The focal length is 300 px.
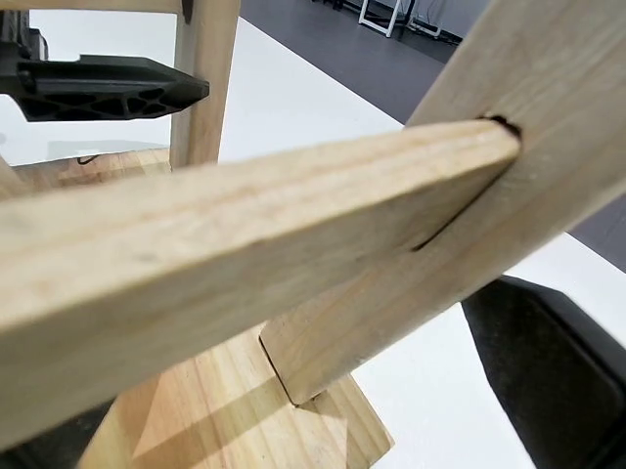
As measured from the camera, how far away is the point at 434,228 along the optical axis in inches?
2.44

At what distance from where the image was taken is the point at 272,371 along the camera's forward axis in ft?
0.47

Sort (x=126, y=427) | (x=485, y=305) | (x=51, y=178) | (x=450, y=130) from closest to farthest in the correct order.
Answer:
(x=450, y=130)
(x=485, y=305)
(x=126, y=427)
(x=51, y=178)

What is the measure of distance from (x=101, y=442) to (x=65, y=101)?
140mm

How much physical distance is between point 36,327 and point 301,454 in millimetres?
123

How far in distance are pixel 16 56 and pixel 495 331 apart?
19.7 centimetres

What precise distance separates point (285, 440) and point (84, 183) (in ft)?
0.70

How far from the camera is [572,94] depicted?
0.05 meters

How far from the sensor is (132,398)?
12.4 cm

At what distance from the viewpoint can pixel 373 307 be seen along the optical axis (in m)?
0.09

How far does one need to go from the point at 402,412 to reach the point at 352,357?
76 mm

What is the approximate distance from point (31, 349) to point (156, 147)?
0.28 m

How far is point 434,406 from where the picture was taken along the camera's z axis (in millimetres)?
161

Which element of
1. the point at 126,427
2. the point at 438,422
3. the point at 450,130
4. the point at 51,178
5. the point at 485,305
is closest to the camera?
the point at 450,130

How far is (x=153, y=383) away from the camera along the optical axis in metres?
0.13

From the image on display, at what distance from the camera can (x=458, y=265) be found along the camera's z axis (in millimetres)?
62

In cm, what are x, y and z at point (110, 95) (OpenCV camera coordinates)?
(-8.8, -6.8, 12.8)

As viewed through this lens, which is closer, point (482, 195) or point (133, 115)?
point (482, 195)

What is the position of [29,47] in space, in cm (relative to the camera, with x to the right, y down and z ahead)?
(-12.5, -9.1, 12.7)

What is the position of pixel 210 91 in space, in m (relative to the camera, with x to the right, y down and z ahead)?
(-0.057, -0.091, 0.168)

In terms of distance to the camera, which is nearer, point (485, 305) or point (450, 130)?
point (450, 130)

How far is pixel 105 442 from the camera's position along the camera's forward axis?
0.11 m
